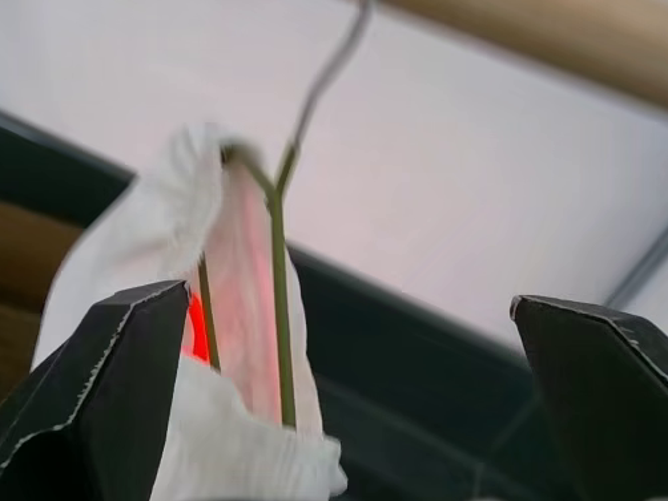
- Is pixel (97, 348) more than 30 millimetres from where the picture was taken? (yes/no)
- yes
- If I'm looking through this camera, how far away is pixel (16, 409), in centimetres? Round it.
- Close to 6 centimetres.
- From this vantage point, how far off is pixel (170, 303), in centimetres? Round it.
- Approximately 9 centimetres.
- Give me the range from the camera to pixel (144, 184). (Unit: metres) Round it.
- Around 0.18 metres.
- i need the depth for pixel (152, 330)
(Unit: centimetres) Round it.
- Roughly 8 centimetres from the viewpoint.
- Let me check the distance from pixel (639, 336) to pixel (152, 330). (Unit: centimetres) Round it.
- Somewhere around 7 centimetres.
